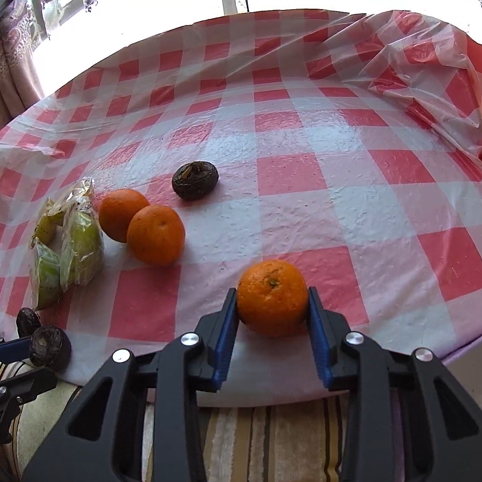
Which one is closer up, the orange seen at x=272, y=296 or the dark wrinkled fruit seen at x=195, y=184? the orange
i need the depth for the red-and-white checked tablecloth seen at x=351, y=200 6.9 inches
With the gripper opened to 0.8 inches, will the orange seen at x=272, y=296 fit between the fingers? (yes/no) no
